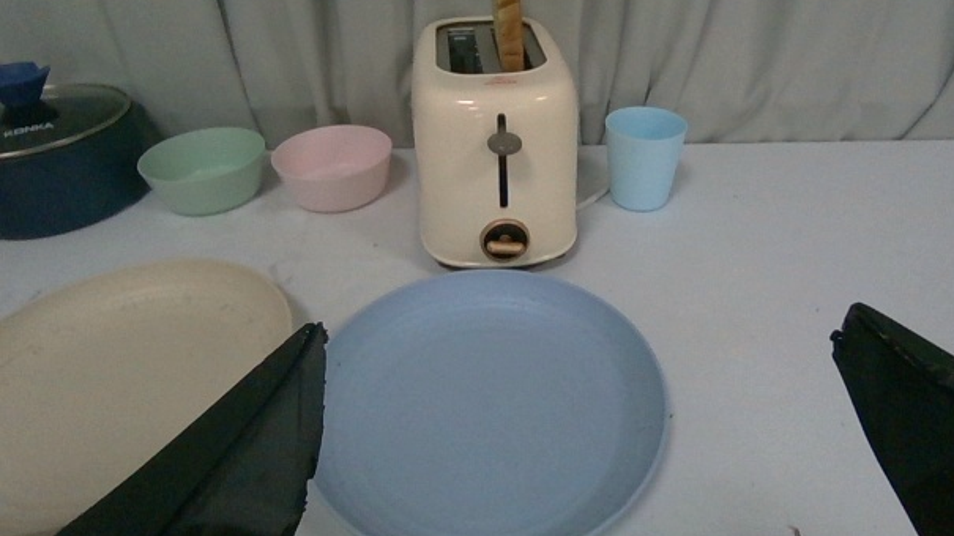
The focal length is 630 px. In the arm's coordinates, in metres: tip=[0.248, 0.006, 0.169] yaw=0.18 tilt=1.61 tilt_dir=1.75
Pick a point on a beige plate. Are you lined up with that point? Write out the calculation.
Beige plate: pixel (120, 375)
Going straight down, the gripper lands: below the image
Gap right in the image ≈ -0.274 m
Gap up in the image ≈ 0.235 m
Image right, in the arm's axes = (cos(yaw), sin(yaw)) = (cos(0.18), sin(0.18)) = (0.984, 0.179)
Image up, in the arm's axes = (-sin(yaw), cos(yaw)) = (-0.179, 0.984)
Move = gap right × image right + gap up × image up = -0.274 × (0.984, 0.179) + 0.235 × (-0.179, 0.984) = (-0.312, 0.182) m
New position = tip + move = (0.248, 0.006) + (-0.312, 0.182) = (-0.064, 0.188) m
Distance to move = √((-0.312)² + 0.182²) = 0.361 m
Lined up (within 0.02 m)? 0.361 ≥ 0.02, so no
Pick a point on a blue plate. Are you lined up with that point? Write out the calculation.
Blue plate: pixel (488, 409)
Going straight down, the gripper lands: below the image
Gap right in the image ≈ -0.024 m
Gap up in the image ≈ 0.211 m
Image right, in the arm's axes = (cos(yaw), sin(yaw)) = (cos(0.18), sin(0.18)) = (0.984, 0.179)
Image up, in the arm's axes = (-sin(yaw), cos(yaw)) = (-0.179, 0.984)
Move = gap right × image right + gap up × image up = -0.024 × (0.984, 0.179) + 0.211 × (-0.179, 0.984) = (-0.061, 0.203) m
New position = tip + move = (0.248, 0.006) + (-0.061, 0.203) = (0.187, 0.209) m
Distance to move = √((-0.061)² + 0.203²) = 0.212 m
Lined up (within 0.02 m)? 0.212 ≥ 0.02, so no
